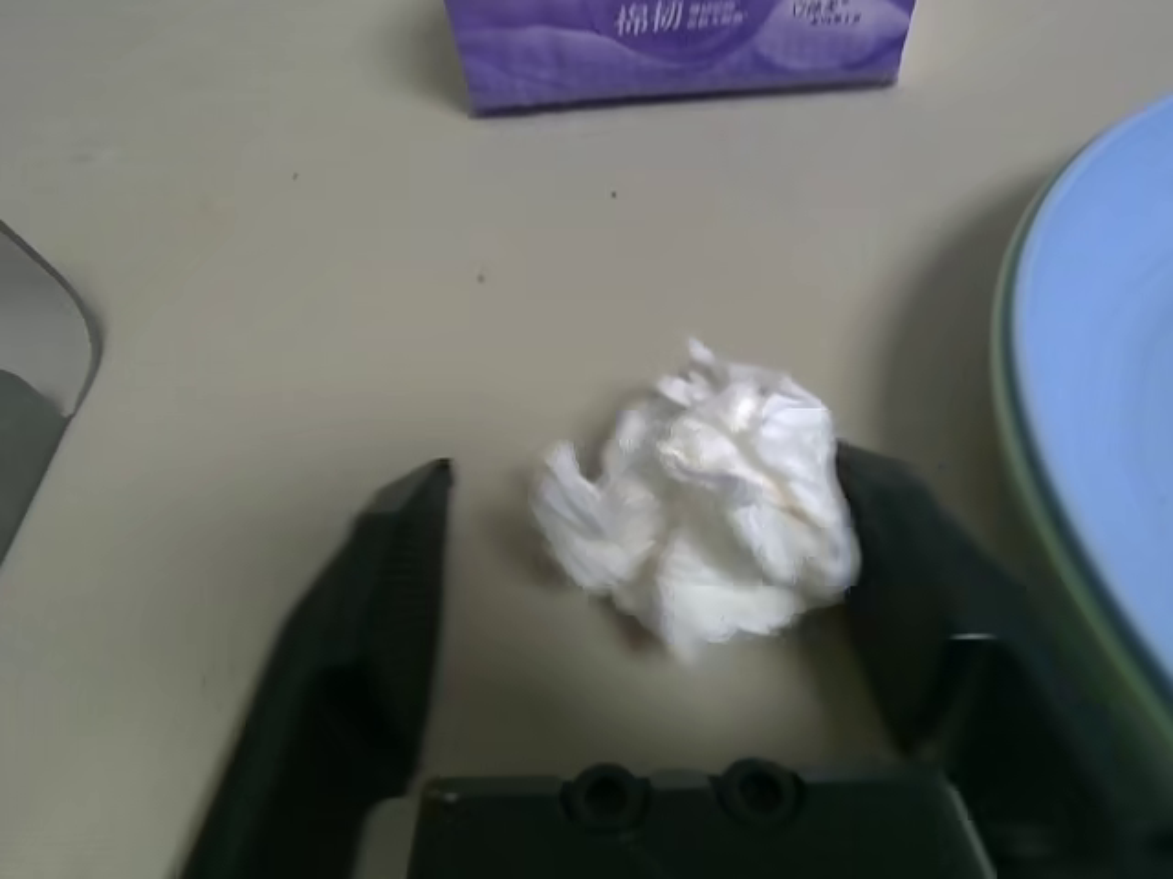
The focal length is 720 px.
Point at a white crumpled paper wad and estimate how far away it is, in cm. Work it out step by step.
Pixel: (706, 491)
Opposite edges: (630, 405), (794, 622)
Size in pixels = √((794 - 630)² + (622 - 405)²) = 272 px
Actual size ≈ 4.0 cm
Depth = focal length × actual size / size in pixels = 720 × 4.0 / 272 = 10.6 cm
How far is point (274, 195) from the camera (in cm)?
18.7
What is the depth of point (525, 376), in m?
0.148
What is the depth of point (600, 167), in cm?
18.5
